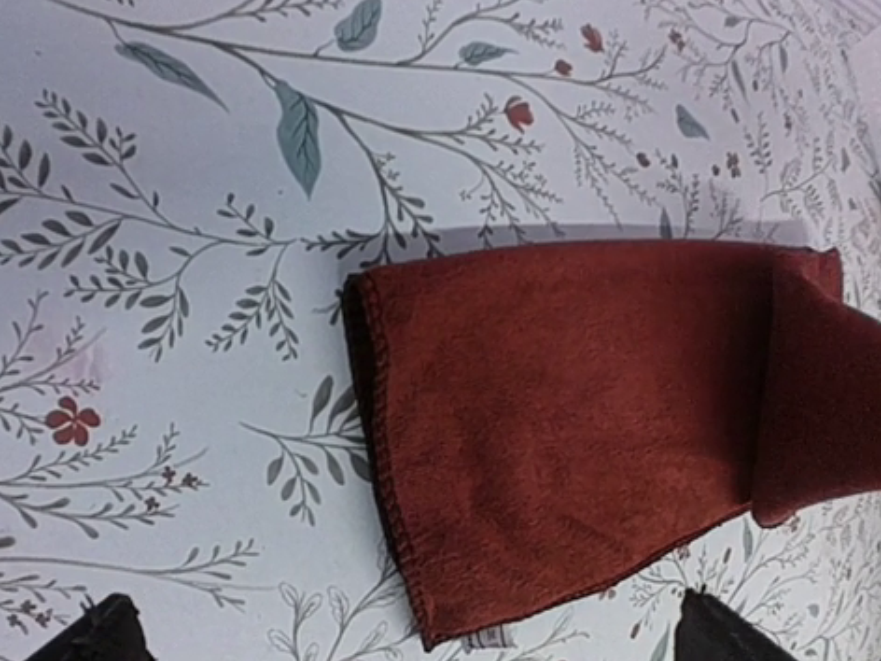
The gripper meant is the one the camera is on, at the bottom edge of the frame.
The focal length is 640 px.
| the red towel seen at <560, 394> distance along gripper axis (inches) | 5.6 |
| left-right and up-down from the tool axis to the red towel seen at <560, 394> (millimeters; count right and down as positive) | [+58, +44] |
